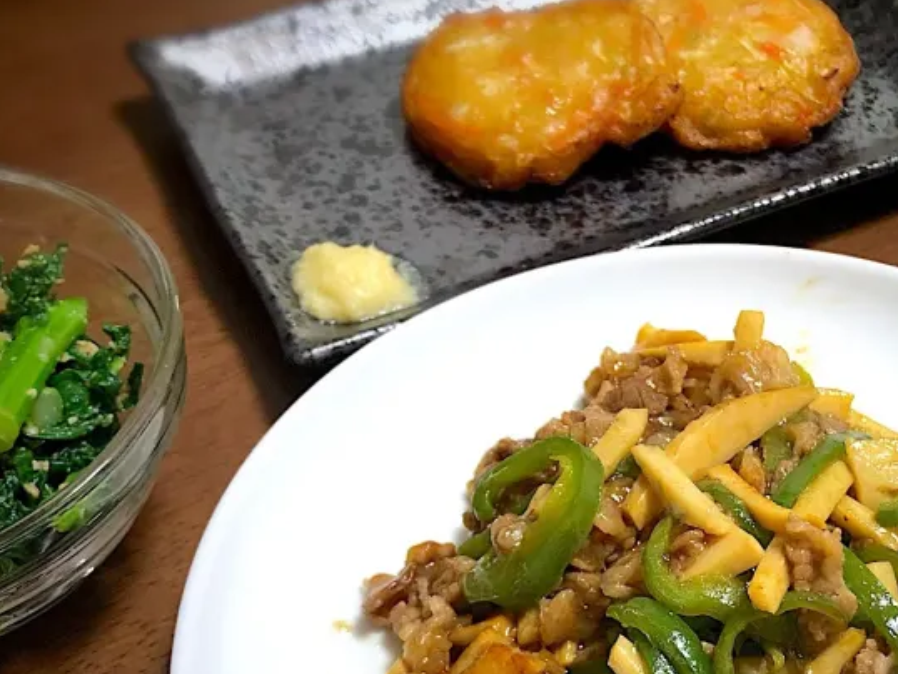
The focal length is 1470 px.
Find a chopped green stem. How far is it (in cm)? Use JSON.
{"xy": [24, 372], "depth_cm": 28.5}
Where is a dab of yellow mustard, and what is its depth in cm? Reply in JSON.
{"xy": [349, 282], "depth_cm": 34.0}
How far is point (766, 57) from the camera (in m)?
0.39
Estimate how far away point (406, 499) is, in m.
0.30
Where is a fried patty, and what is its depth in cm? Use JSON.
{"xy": [538, 90], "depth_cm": 37.9}
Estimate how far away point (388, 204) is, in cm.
38.1
